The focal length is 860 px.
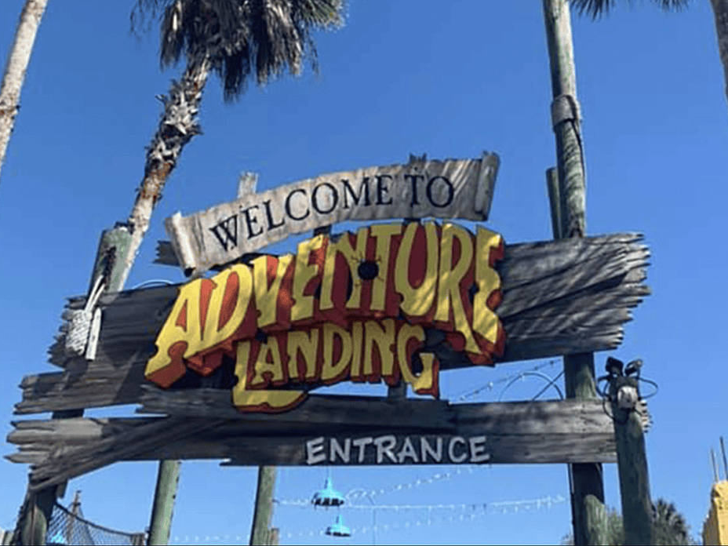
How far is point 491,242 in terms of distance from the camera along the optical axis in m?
9.31

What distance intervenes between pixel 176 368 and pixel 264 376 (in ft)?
3.43

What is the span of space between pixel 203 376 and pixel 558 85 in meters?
5.20

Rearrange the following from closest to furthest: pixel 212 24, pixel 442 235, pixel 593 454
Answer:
pixel 593 454
pixel 442 235
pixel 212 24

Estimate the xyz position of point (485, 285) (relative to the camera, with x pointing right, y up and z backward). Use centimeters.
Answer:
(129, -13, -911)

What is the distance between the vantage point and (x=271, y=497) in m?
13.8

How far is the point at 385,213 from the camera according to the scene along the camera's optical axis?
9.84m

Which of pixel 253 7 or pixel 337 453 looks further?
pixel 253 7

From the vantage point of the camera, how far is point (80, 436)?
9.72m

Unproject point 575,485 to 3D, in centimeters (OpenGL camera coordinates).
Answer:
(199, -201, -812)

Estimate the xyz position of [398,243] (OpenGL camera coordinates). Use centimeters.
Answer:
(39, 33, -960)

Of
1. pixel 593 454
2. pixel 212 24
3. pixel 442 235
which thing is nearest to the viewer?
pixel 593 454

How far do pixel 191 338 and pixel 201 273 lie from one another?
0.90 meters

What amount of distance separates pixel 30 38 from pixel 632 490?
9.37 m

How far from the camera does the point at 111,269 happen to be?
10.7 metres

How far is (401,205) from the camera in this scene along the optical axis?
387 inches

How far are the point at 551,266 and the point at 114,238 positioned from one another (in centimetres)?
547

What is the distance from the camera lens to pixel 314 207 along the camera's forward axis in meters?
10.1

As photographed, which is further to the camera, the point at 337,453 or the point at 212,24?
the point at 212,24

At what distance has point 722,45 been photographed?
974 centimetres

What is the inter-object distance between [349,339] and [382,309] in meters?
0.52

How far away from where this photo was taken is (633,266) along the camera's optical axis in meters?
8.68

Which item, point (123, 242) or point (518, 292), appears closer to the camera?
point (518, 292)
